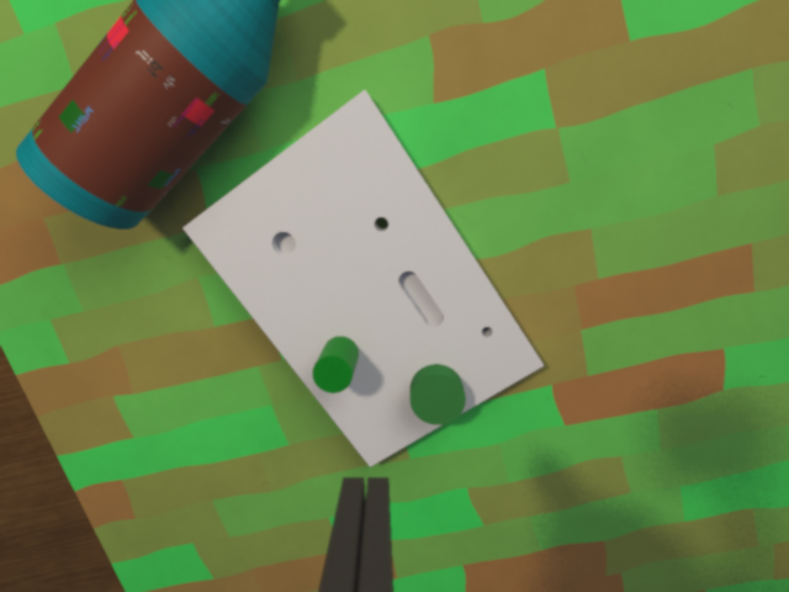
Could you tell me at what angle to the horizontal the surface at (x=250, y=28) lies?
57 degrees.
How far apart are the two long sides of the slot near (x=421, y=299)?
13 millimetres.
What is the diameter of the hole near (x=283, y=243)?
15 millimetres.
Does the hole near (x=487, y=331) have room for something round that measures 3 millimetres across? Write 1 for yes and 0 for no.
1
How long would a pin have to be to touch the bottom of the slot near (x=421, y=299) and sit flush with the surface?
8 millimetres.
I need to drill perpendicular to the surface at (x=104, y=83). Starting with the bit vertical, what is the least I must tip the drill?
12 degrees.
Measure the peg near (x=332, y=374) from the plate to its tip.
35 millimetres.
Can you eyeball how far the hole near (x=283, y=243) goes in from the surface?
8 millimetres.
